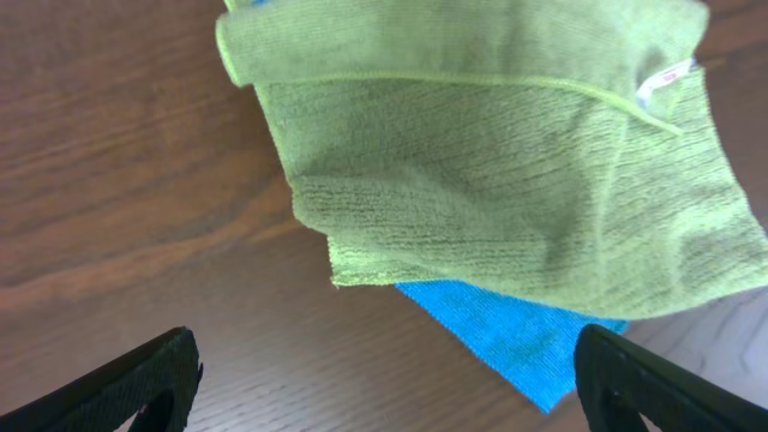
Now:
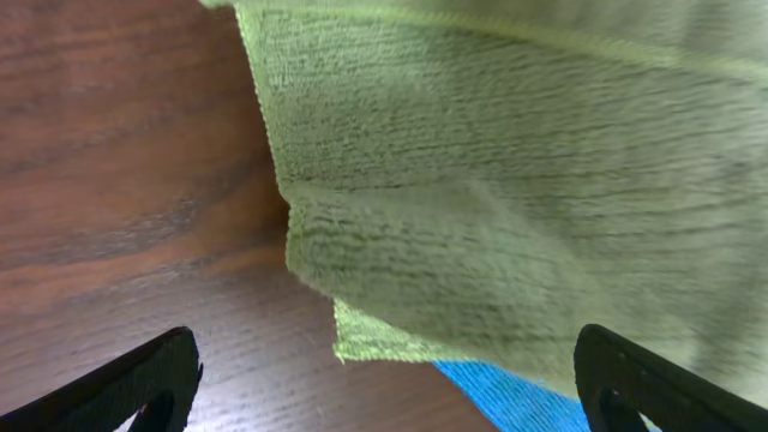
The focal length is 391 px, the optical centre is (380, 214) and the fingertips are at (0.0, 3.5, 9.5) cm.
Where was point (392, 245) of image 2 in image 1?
[348, 196]
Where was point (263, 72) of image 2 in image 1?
[273, 118]
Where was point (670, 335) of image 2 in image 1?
[528, 238]
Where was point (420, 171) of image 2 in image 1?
[373, 165]
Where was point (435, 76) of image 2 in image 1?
[374, 107]
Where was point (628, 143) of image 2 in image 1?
[488, 130]
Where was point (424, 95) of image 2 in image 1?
[369, 120]
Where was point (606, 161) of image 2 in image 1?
[479, 142]
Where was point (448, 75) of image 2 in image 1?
[382, 106]
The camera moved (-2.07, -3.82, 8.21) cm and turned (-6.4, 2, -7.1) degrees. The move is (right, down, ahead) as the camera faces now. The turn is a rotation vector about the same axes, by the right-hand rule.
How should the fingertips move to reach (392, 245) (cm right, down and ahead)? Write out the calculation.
In image 1: (348, 196)
Lens distortion: small
Without the rotation = (348, 196) rotated by (6.4, -2, 7.1) degrees = (339, 147)
Shift in y = 147 - 245 = -98 px
Pixels from centre = 147 - 214 = -67 px
Depth = (focal length * move down - pixels from centre * move ahead) / shift = (391 * (-3.82) - (-67) * 8.21) / (-98) = (-1493.62 - (-550.07)) / (-98) = -943.55 / (-98) = 9.6 cm
Right of the camera = (x - centre x) * depth / focal length = (392 - 380) * 9.6 / 391 = 0.3 cm
Down from the camera = (y - centre y) * depth / focal length = (245 - 214) * 9.6 / 391 = 0.8 cm
From the fingertips = (right, down, depth) - fingertips = (0.3, 0.8, 9.6) - (0.0, 3.5, 9.5) = (0.3, -2.7, 0.1) cm
Between the fingers? no
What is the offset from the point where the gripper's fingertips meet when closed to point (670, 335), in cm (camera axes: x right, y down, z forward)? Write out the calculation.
In image 1: (528, 238)
Lens distortion: small
Without the rotation = (528, 238) rotated by (6.4, -2, 7.1) degrees = (511, 211)
Shift in x = 511 - 670 = -159 px
Pixels from centre = 511 - 380 = 131 px
Depth = (focal length * move right - pixels from centre * move ahead) / shift = (391 * (-2.07) - 131 * 8.21) / (-159) = (-809.37 - 1075.51) / (-159) = -1884.88 / (-159) = 11.9 cm
Right of the camera = (x - centre x) * depth / focal length = (670 - 380) * 11.9 / 391 = 8.8 cm
Down from the camera = (y - centre y) * depth / focal length = (335 - 214) * 11.9 / 391 = 3.7 cm
From the fingertips = (right, down, depth) - fingertips = (8.8, 3.7, 11.9) - (0.0, 3.5, 9.5) = (8.8, 0.2, 2.4) cm
Between the fingers? no
